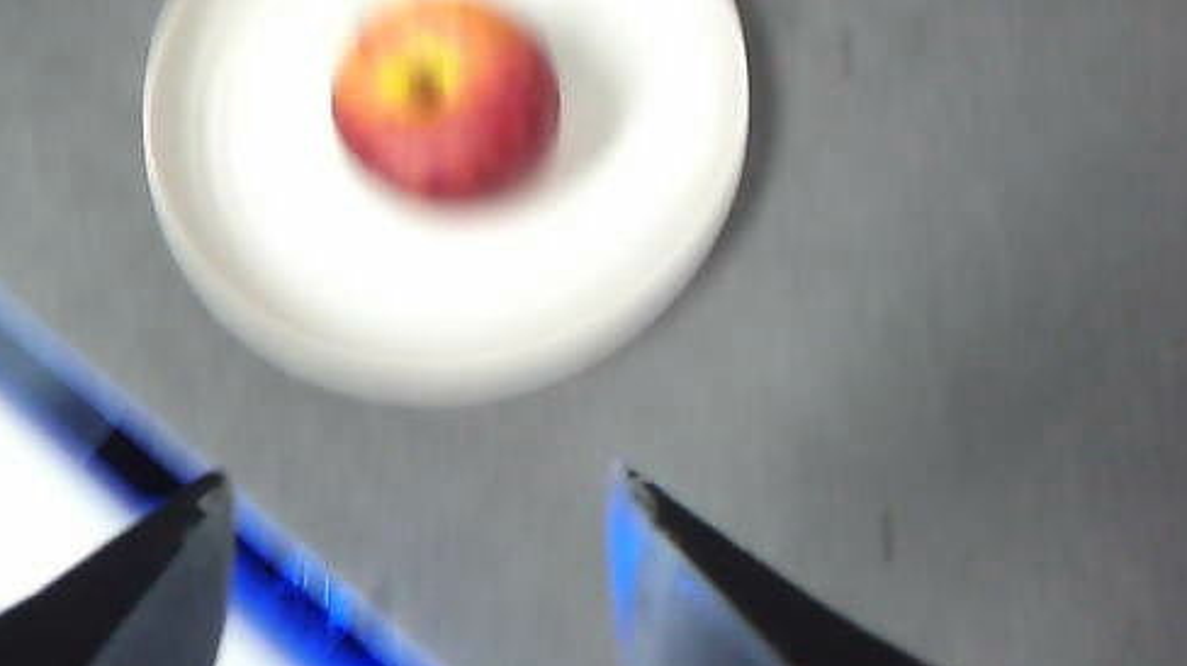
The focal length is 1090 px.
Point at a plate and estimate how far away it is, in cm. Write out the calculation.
Location: (385, 295)
Opposite edges: (144, 108), (747, 108)
Span in the image = 747 - 144 = 603 px
True span ≈ 20.1 cm
Depth = focal length × true span / span in the image = 1090 × 20.1 / 603 = 36.3 cm
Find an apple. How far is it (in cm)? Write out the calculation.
Location: (446, 83)
Opposite edges: (367, 19), (523, 175)
Span in the image = √((523 - 367)² + (175 - 19)²) = 221 px
True span ≈ 6.6 cm
Depth = focal length × true span / span in the image = 1090 × 6.6 / 221 = 32.6 cm
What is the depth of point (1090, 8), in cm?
35.8
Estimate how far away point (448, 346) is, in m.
0.361
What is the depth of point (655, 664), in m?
0.112
